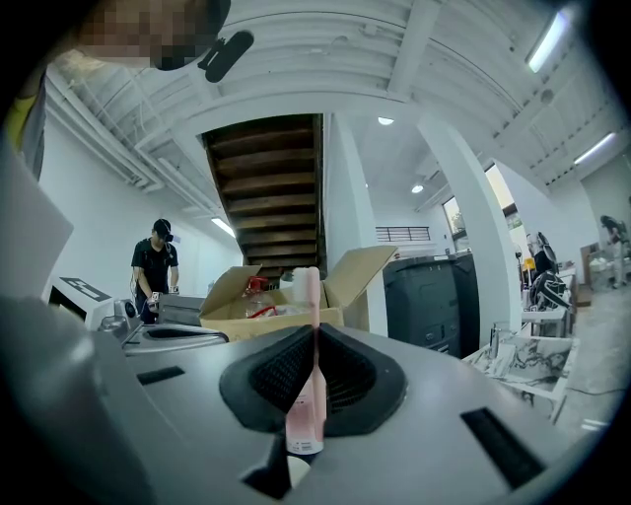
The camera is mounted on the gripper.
Q: Which one is closer up, the staircase near (260,187) or point (444,212)?
A: The staircase near (260,187)
Q: Looking at this photo, what's the depth of point (218,321)? Give it in metres.
A: 0.43 meters
Q: dist the staircase near (260,187) to the white column near (347,217)? Give it in metres.
A: 1.20 meters
